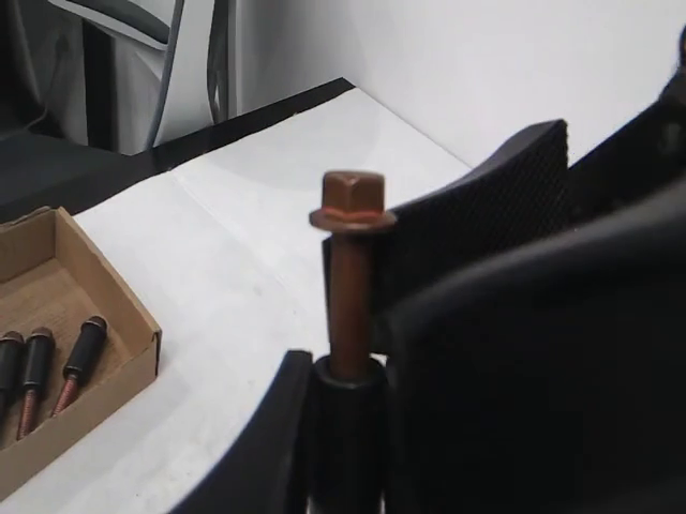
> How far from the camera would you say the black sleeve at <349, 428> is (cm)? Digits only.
9.6
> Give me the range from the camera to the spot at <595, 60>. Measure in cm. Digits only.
51.4
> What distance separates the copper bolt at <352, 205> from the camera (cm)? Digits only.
8.7
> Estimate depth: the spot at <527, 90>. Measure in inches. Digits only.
22.3
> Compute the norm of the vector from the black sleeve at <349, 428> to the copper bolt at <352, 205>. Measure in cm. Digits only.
4.1
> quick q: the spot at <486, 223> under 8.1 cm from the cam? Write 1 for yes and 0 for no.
0
